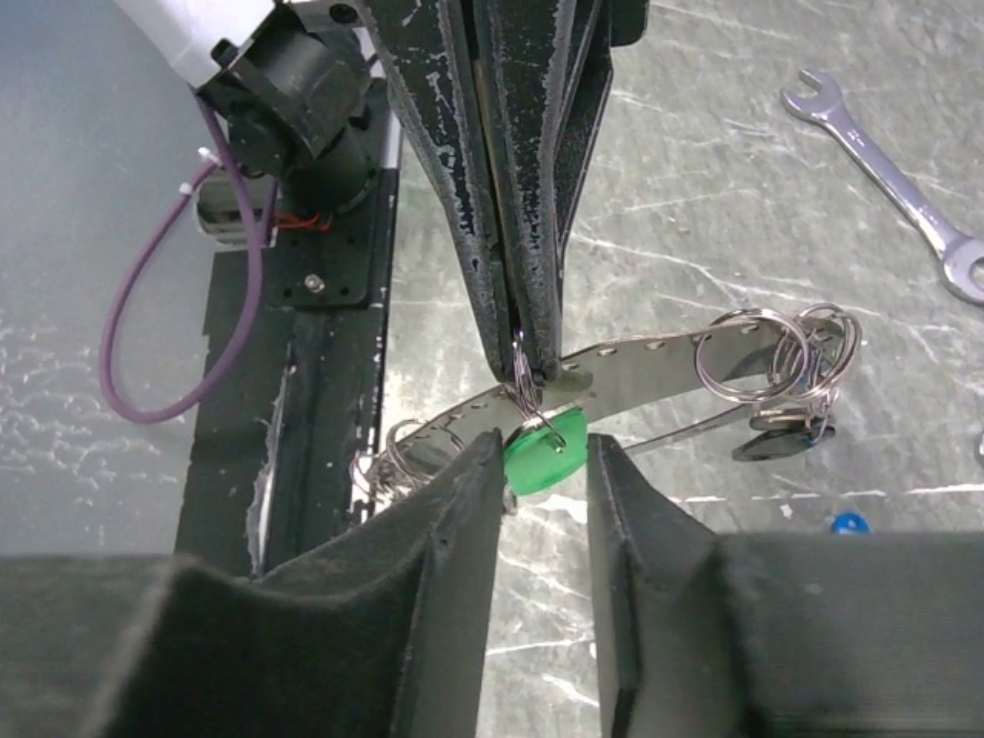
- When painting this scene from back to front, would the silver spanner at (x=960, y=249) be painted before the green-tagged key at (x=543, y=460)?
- yes
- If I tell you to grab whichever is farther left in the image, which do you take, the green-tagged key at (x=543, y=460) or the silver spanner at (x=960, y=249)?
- the green-tagged key
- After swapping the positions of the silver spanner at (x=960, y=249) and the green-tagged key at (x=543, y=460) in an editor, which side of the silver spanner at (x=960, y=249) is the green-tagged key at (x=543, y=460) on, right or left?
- right
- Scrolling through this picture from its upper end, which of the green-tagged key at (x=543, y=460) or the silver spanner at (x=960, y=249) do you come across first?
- the silver spanner
